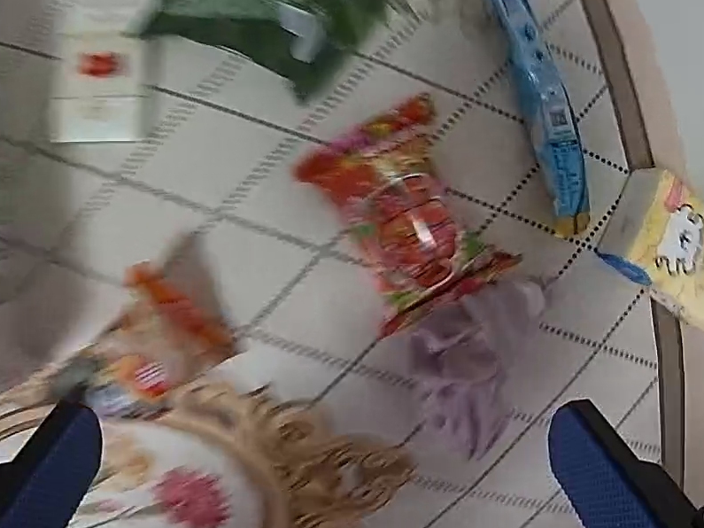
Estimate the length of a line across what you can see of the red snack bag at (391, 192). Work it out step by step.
Physical span ≈ 9.9 cm
Edges: (357, 127), (447, 296)
Apparent span = √((447 - 357)² + (296 - 127)²) = 191 px
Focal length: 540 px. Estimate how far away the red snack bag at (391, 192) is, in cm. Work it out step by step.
Depth = focal length × physical span / apparent span = 540 × 9.9 / 191 = 28.0 cm
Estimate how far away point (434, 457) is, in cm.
30.2
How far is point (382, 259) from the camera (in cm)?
27.4
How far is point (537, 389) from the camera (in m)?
0.306
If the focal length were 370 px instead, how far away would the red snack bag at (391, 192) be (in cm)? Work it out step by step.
Depth = focal length × physical span / apparent span = 370 × 9.9 / 191 = 19.2 cm
